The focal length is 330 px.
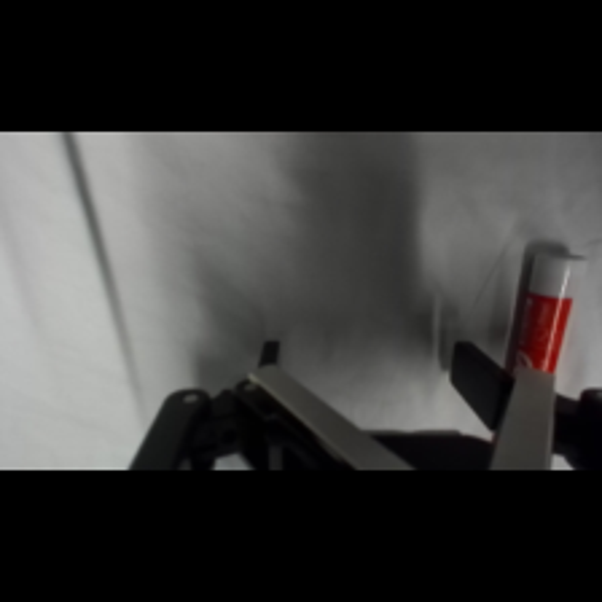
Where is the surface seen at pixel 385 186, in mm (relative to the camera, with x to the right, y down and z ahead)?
(36, -51, 139)

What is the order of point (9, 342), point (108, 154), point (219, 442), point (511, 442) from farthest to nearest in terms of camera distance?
1. point (9, 342)
2. point (108, 154)
3. point (219, 442)
4. point (511, 442)

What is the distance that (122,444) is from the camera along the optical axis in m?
0.17

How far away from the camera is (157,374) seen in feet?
0.53

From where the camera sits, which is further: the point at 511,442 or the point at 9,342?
the point at 9,342

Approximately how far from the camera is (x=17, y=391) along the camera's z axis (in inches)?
6.43

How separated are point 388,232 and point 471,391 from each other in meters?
0.07

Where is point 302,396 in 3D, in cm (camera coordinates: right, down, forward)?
(0.0, 2.7, 9.6)

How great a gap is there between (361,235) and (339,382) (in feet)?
0.24

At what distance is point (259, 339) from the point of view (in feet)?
0.52

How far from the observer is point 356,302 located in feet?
0.50

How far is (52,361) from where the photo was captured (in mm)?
159

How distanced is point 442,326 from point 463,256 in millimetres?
34

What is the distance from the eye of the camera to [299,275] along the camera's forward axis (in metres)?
0.15

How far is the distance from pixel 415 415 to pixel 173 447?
127 mm

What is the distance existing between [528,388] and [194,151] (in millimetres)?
148

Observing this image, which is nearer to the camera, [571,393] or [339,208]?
[339,208]

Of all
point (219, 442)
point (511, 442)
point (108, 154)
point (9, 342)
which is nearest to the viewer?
point (511, 442)

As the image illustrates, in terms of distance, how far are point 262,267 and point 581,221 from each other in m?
0.14

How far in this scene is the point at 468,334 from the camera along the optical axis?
15.7cm

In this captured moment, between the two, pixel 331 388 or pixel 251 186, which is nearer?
pixel 251 186

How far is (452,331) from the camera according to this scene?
0.16 meters

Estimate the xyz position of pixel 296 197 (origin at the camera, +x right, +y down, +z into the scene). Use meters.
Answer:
(-0.002, -0.046, 0.140)
